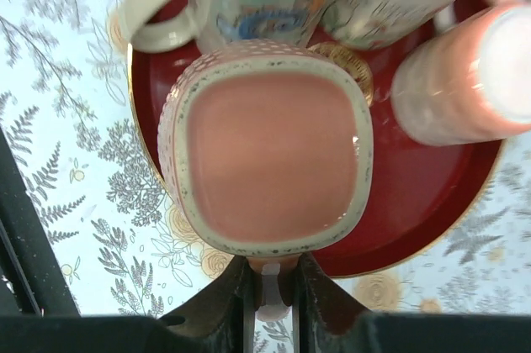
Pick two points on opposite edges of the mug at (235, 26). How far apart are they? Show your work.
Real size ≈ 11.3 cm
Opposite edges: (119, 26), (315, 26)
Apparent size = 315 − 119 = 196 px
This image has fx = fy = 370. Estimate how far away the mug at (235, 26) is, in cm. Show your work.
Distance from the camera = focal length × real size ÷ apparent size = 370 × 11.3 ÷ 196 = 21.3 cm
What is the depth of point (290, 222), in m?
0.095
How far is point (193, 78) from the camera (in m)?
0.086
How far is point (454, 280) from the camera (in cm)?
33.3
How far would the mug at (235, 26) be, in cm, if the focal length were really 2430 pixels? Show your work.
Distance from the camera = focal length × real size ÷ apparent size = 2430 × 11.3 ÷ 196 = 140.1 cm
